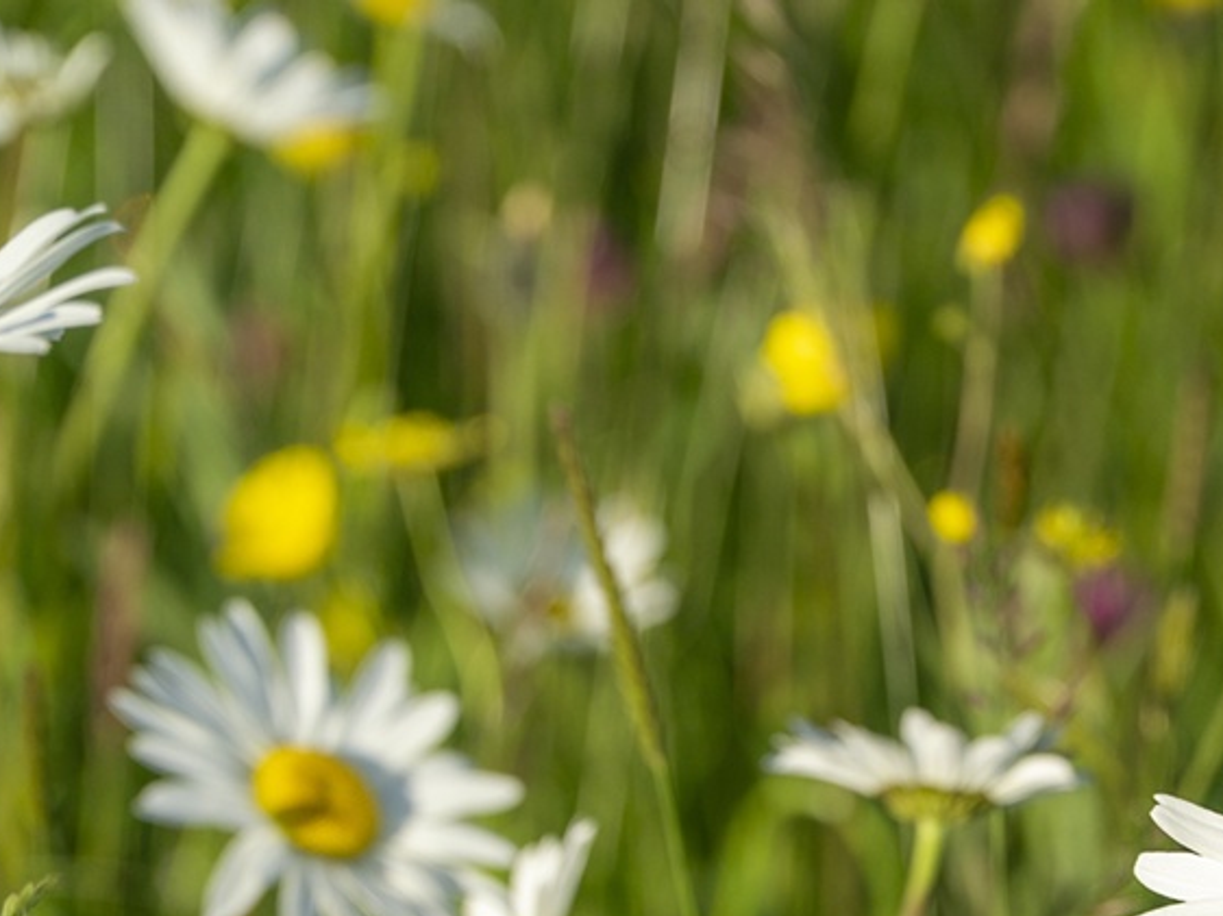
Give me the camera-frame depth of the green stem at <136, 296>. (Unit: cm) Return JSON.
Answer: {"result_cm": 56.5}
